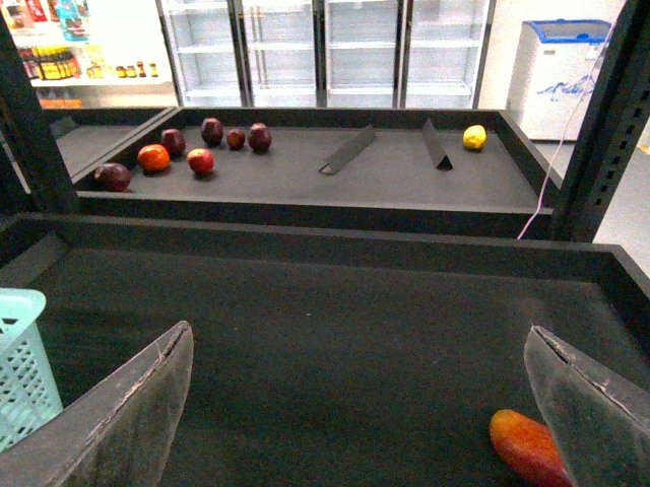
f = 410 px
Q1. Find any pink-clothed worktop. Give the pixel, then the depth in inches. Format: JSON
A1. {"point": null, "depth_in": null}

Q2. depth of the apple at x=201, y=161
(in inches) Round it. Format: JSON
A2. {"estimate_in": 46}

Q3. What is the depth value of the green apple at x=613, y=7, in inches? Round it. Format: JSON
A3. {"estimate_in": null}

